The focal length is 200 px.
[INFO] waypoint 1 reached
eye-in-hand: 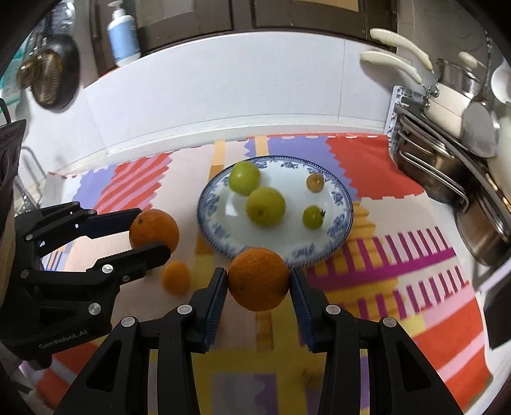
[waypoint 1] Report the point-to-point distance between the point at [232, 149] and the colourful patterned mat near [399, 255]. Around 357 millimetres, point to point.
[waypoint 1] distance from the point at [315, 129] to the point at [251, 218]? Around 277 millimetres, point to point.
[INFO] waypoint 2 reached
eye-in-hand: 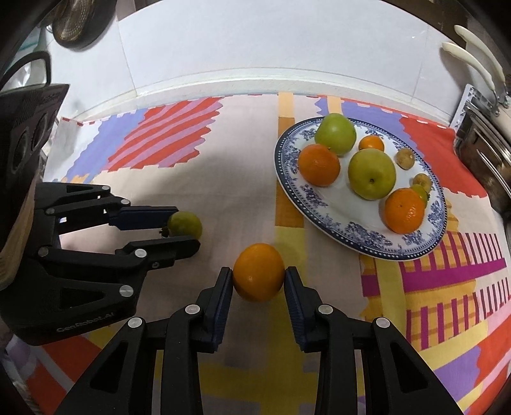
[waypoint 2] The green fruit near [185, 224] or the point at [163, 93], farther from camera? The point at [163, 93] sits farther back.
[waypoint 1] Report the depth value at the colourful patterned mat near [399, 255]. Its depth is about 210 millimetres.
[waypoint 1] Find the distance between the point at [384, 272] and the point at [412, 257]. approx 60 millimetres
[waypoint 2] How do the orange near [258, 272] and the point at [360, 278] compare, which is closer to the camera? The orange near [258, 272], it seems.
